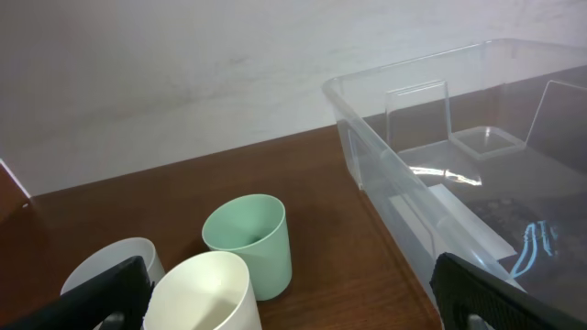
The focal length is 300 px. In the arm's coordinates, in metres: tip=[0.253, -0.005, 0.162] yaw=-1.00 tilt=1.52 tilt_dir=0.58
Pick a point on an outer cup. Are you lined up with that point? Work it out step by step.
Outer cup: at (203, 299)
Spot straight below the gripper: below the image
Gap right in the image ≈ -0.105 m
Gap up in the image ≈ 0.101 m
Image right, in the arm's axes = (cos(yaw), sin(yaw)) = (cos(-1.00), sin(-1.00)) = (0.540, -0.841)
Image up, in the arm's axes = (-sin(yaw), cos(yaw)) = (0.841, 0.540)
Move = gap right × image right + gap up × image up = -0.105 × (0.540, -0.841) + 0.101 × (0.841, 0.540) = (0.028, 0.143) m
Goal = tip + move = (0.253, -0.005) + (0.028, 0.143) = (0.281, 0.138) m
Length of the move = √(0.028² + 0.143²) = 0.146 m
Lined up (within 0.02 m)? 0.146 ≥ 0.02, so no
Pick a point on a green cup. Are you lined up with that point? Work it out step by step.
Green cup: at (245, 225)
Spot straight below the gripper: below the image
Gap right in the image ≈ -0.077 m
Gap up in the image ≈ 0.183 m
Image right, in the arm's axes = (cos(yaw), sin(yaw)) = (cos(-1.00), sin(-1.00)) = (0.540, -0.841)
Image up, in the arm's axes = (-sin(yaw), cos(yaw)) = (0.841, 0.540)
Move = gap right × image right + gap up × image up = -0.077 × (0.540, -0.841) + 0.183 × (0.841, 0.540) = (0.112, 0.164) m
Goal = tip + move = (0.253, -0.005) + (0.112, 0.164) = (0.365, 0.159) m
Length of the move = √(0.112² + 0.164²) = 0.199 m
Lined up (within 0.02 m)? 0.199 ≥ 0.02, so no
